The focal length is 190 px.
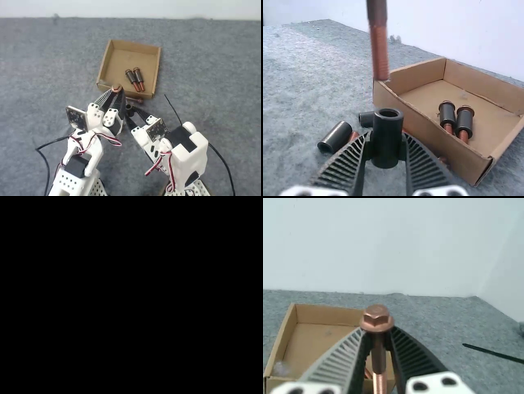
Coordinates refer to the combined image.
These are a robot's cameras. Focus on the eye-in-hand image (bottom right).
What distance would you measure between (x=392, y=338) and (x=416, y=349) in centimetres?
1.6

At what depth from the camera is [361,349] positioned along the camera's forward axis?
0.10 m

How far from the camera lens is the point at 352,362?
84 millimetres

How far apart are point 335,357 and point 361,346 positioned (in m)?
0.01

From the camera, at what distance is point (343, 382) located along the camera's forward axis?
7.4 cm

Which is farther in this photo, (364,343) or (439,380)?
(364,343)

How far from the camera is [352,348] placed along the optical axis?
94 millimetres

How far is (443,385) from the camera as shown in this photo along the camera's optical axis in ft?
0.23

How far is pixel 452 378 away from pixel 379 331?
0.05 meters

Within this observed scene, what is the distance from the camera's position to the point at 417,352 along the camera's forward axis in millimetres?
89

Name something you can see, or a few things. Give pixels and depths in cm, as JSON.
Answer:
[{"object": "copper bolt", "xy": [377, 320], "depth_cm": 10.4}]

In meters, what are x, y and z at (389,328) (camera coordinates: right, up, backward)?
(-0.001, -0.019, -0.107)

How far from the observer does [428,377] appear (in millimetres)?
72

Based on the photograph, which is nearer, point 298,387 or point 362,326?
point 298,387

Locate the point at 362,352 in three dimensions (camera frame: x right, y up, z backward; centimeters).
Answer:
(-1.4, -2.9, -9.4)

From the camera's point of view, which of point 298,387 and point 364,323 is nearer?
point 298,387

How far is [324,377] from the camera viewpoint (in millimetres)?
77
